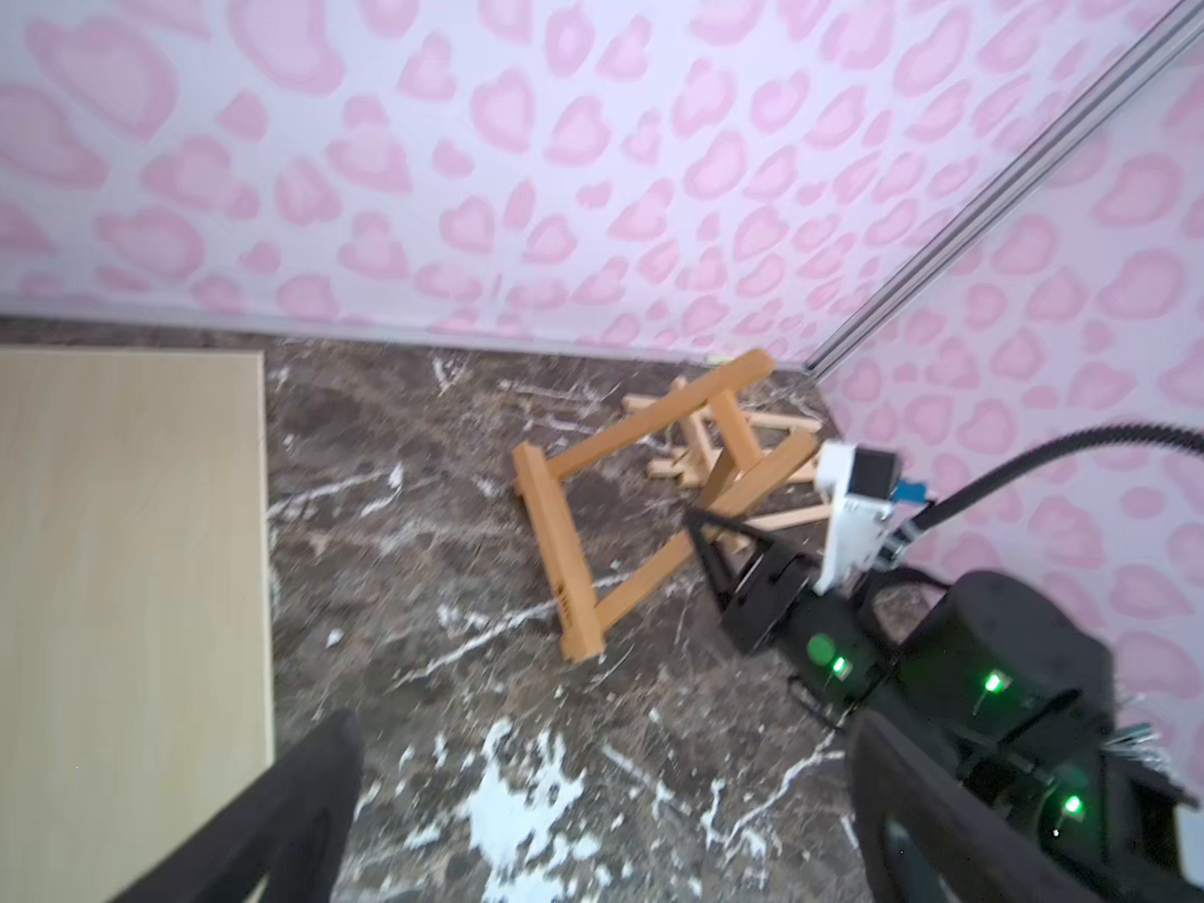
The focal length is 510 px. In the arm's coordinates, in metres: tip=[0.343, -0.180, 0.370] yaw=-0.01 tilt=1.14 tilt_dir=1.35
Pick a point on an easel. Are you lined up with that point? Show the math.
Easel: at (746, 475)
Spot straight below the gripper: (394, 815)
Offset right in the image ≈ 0.184 m
Offset up in the image ≈ 0.193 m
Image right, in the arm's axes = (cos(yaw), sin(yaw)) = (cos(-0.01), sin(-0.01)) = (1.000, -0.010)
Image up, in the arm's axes = (-sin(yaw), cos(yaw)) = (0.010, 1.000)
Move = offset right * image right + offset up * image up = 0.184 * (1.000, -0.010) + 0.193 * (0.010, 1.000) = (0.186, 0.191) m
Target = tip + move = (0.343, -0.180) + (0.186, 0.191) = (0.529, 0.011) m
Distance to move = sqrt(0.186^2 + 0.191^2) = 0.267 m
Lined up (within 0.02 m)? 0.267 >= 0.02, so no
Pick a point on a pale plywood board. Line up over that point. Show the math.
Pale plywood board: at (83, 631)
Spot straight below the gripper: (394, 815)
Offset right in the image ≈ -0.218 m
Offset up in the image ≈ 0.090 m
Image right, in the arm's axes = (cos(yaw), sin(yaw)) = (cos(-0.01), sin(-0.01)) = (1.000, -0.010)
Image up, in the arm's axes = (-sin(yaw), cos(yaw)) = (0.010, 1.000)
Move = offset right * image right + offset up * image up = -0.218 * (1.000, -0.010) + 0.090 * (0.010, 1.000) = (-0.217, 0.092) m
Target = tip + move = (0.343, -0.180) + (-0.217, 0.092) = (0.126, -0.088) m
Distance to move = sqrt((-0.217)^2 + 0.092^2) = 0.236 m
Already lined up (within 0.02 m)? 0.236 >= 0.02, so no
